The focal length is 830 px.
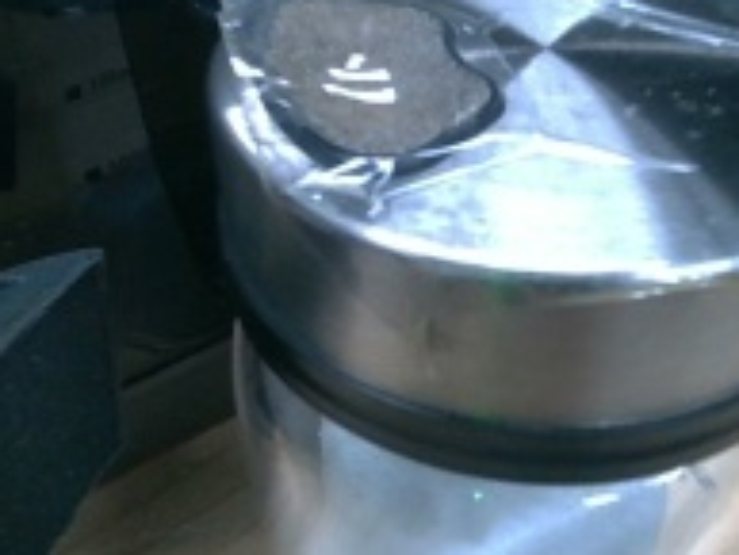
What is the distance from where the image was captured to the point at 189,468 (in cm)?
13.5

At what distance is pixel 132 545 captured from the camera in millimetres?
126

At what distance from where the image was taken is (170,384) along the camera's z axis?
0.412 feet

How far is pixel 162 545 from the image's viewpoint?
12.6 cm
